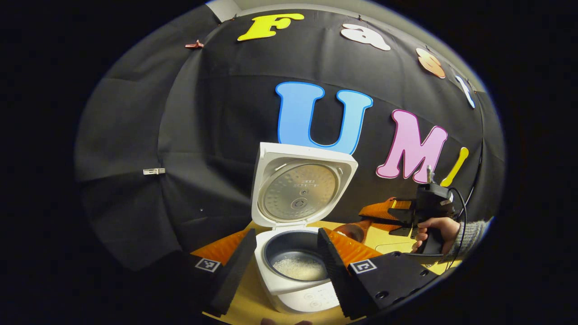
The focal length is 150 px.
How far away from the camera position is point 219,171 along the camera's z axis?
0.58 metres

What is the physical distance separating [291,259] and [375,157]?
19.33 inches

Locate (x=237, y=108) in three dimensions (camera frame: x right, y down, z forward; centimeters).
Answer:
(-18.9, -24.6, 47.5)

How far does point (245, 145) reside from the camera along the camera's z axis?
0.52m

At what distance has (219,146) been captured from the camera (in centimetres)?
53.9

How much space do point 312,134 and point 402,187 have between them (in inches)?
19.00

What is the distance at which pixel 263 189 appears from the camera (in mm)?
280

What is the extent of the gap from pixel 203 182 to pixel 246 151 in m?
0.27

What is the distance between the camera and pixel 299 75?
0.40 meters

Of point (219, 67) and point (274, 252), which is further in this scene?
point (219, 67)

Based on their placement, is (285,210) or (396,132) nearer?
(285,210)

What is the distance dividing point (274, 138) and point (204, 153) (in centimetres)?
32.0

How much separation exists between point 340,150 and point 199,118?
579mm

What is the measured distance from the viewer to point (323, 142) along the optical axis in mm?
478

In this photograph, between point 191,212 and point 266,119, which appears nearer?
point 266,119

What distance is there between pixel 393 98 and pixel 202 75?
78.7 cm

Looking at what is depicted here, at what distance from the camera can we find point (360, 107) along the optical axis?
1.343ft

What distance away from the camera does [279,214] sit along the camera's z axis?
35.1 centimetres

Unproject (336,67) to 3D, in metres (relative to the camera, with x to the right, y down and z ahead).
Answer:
(0.170, -0.396, 0.375)

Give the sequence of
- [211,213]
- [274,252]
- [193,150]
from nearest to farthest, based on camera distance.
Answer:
1. [274,252]
2. [193,150]
3. [211,213]

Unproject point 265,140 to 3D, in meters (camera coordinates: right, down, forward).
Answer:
(-0.080, -0.108, 0.506)

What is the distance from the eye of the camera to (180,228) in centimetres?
50.2

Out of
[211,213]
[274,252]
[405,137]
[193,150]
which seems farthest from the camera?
[211,213]
